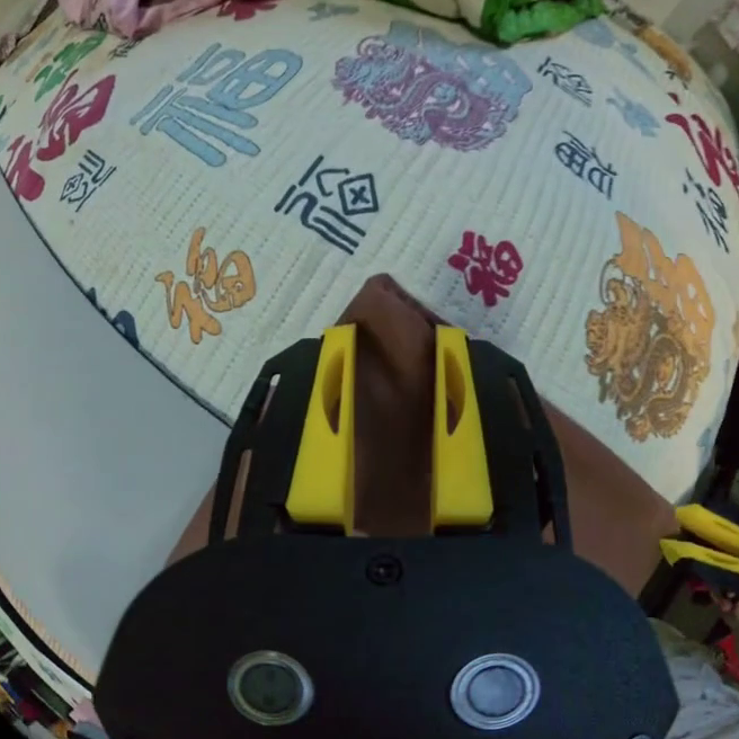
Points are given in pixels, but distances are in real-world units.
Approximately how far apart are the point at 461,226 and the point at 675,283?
0.206 metres

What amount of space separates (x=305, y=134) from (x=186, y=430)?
0.204 metres

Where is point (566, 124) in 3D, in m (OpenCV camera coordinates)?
(0.173, -0.210, 0.188)

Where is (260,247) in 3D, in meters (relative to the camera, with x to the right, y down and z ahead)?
(-0.065, -0.070, 0.172)

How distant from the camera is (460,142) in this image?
7.09 inches

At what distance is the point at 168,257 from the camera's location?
16.9cm

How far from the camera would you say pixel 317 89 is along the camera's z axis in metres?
0.178

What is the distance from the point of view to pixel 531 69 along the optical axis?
190 mm

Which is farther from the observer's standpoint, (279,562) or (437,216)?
(437,216)

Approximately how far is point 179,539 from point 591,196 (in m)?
0.369

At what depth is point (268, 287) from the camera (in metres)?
0.172

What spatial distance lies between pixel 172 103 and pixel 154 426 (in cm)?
25.5

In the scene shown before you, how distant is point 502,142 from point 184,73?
0.292m

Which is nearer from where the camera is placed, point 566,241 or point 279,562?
point 279,562

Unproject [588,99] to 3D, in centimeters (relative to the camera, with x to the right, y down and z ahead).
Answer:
(22.1, -26.5, 19.2)

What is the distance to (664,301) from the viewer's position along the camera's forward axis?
0.600ft

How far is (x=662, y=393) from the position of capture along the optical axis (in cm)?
18.1

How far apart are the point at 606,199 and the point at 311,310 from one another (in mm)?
246

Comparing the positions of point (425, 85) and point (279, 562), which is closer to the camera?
point (279, 562)

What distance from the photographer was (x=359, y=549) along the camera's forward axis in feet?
0.180

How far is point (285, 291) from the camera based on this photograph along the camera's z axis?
17.2 centimetres
